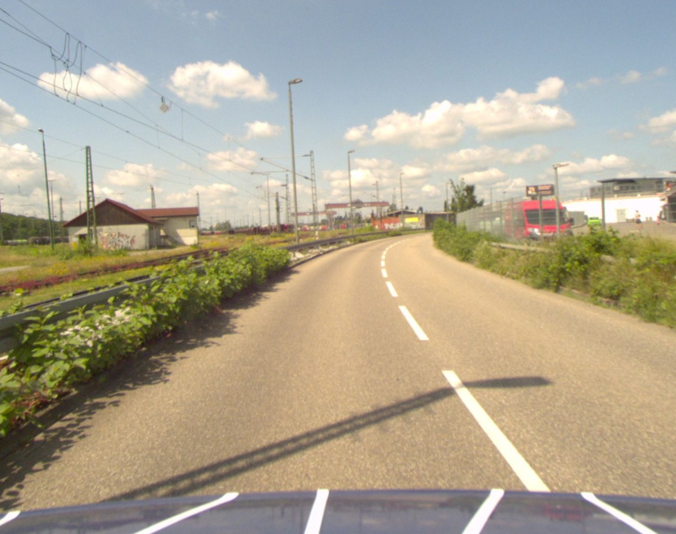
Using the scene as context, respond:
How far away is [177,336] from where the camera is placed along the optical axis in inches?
292

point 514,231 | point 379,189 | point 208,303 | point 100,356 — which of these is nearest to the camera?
point 100,356

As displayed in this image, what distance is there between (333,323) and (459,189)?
47344 millimetres

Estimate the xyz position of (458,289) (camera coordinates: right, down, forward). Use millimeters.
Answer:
(3124, 544, 13668)

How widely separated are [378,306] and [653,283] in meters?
4.94

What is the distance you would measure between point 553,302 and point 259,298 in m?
6.57

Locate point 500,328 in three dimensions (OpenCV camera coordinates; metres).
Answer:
(2.60, 0.97, 8.52)

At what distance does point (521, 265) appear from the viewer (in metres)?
14.5

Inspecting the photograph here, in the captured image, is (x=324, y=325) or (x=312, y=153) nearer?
(x=324, y=325)

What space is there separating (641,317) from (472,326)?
8.70 ft

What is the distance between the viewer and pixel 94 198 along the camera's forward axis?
58011 millimetres

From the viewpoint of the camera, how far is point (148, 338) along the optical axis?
21.5 ft

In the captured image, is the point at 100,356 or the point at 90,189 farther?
the point at 90,189

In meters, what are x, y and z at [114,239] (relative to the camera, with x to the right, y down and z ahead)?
(-27.37, -3.46, 62.00)

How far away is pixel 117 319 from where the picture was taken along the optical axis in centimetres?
638

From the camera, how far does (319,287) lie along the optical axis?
1431cm

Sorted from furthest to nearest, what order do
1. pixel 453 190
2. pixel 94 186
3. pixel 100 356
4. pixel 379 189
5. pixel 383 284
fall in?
pixel 379 189, pixel 94 186, pixel 453 190, pixel 383 284, pixel 100 356

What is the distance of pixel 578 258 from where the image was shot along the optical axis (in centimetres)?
1072

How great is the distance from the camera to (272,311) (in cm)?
1052

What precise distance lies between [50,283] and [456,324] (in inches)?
744

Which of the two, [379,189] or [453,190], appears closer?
[453,190]

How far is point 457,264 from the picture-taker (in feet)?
72.0

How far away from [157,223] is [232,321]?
214ft
